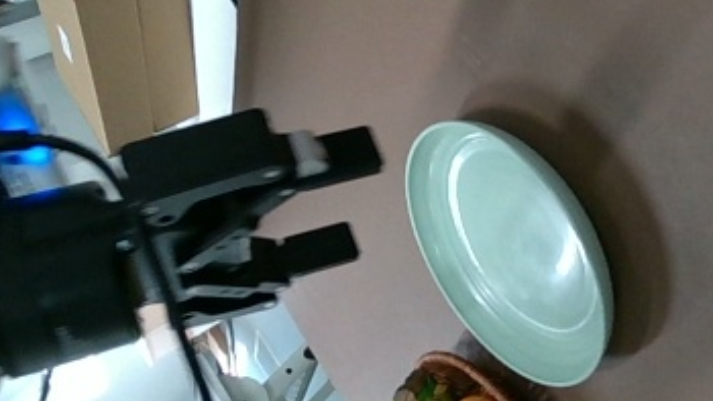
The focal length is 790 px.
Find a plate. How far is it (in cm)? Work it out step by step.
Location: (508, 239)
Edge pixels: (437, 125), (587, 374)
Size in pixels = √((587 − 437)² + (374 − 125)²) = 291 px
Real size ≈ 18.7 cm
Distance from the camera = focal length × real size ÷ size in pixels = 790 × 18.7 ÷ 291 = 50.8 cm
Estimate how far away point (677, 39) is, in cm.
36.0
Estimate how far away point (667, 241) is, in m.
0.424
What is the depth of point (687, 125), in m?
0.378
